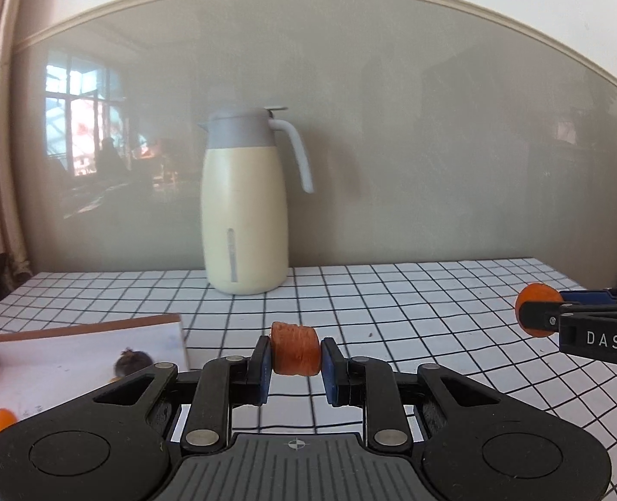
### Can you tell how far the surface at (172, 398) is from the camera? (in inches)
Estimated at 3.2 inches.

### Can you tell how far the surface at (33, 343) is from the camera? (in inches)
Estimated at 10.3 inches.

### Can you tell how far the surface at (268, 483) is from the camera? (in inches)
Estimated at 1.8 inches.

### Can you tell how far the surface at (542, 323) is from the camera? (in inches)
Estimated at 6.5 inches.

